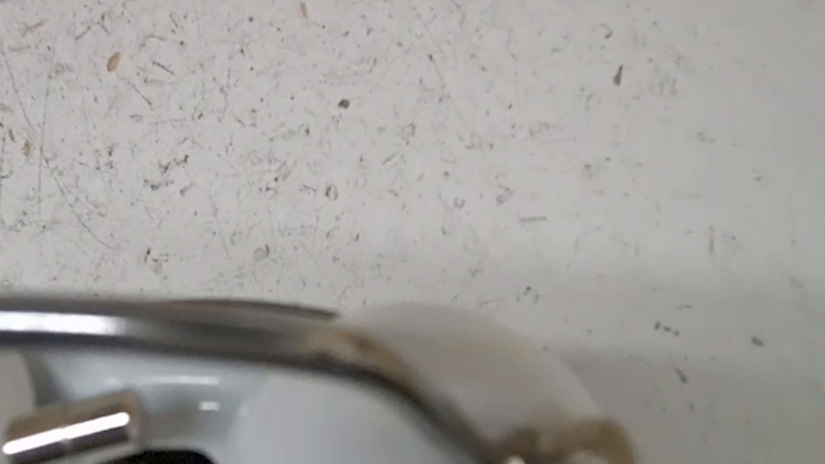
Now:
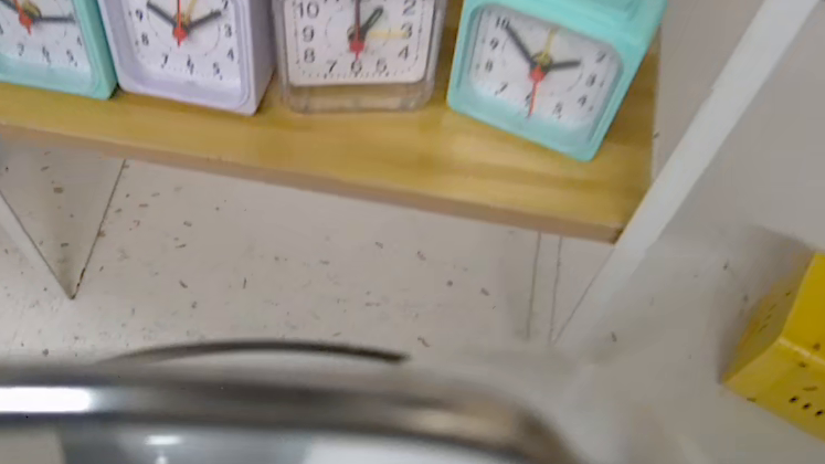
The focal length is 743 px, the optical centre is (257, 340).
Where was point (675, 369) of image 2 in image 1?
out of view
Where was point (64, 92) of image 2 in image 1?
out of view
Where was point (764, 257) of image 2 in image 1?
out of view
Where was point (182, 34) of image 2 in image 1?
out of view
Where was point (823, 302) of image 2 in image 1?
out of view
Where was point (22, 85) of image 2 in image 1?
out of view
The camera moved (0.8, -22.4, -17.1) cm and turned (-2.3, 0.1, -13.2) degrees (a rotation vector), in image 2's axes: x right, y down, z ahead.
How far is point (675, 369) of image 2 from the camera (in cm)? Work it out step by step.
In image 1: out of view, so can't triangulate
Depth ≈ 41.3 cm
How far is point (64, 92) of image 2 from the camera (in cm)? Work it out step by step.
In image 1: out of view, so can't triangulate
Depth ≈ 30.4 cm
